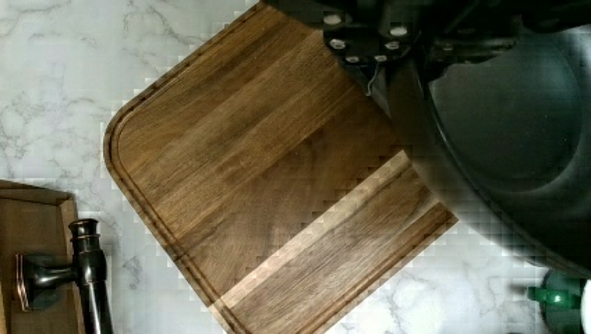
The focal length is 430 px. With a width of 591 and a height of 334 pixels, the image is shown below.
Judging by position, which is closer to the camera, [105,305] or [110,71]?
[105,305]

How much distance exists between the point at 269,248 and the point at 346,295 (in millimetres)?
89

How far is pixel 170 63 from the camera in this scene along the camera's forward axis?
0.478 meters

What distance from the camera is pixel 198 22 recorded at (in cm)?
48.4

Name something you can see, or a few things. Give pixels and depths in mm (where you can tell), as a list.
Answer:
- cutting board (264, 174): 447 mm
- bowl (516, 138)
- marble counter (56, 91): 477 mm

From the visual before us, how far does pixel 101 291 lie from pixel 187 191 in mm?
124

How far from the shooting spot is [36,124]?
0.471 meters

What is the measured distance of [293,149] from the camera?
451 millimetres

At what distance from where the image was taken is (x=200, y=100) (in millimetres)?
464

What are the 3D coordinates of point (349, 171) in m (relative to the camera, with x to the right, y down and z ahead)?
(0.049, 0.010, 0.445)

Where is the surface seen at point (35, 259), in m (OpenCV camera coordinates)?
(-0.223, 0.081, 0.360)

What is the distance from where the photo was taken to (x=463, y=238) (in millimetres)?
443

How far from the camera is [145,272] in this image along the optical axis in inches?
17.50

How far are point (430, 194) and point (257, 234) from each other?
0.181 m

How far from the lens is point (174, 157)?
454 millimetres

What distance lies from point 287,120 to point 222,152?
0.077 metres

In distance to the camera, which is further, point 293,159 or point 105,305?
point 293,159
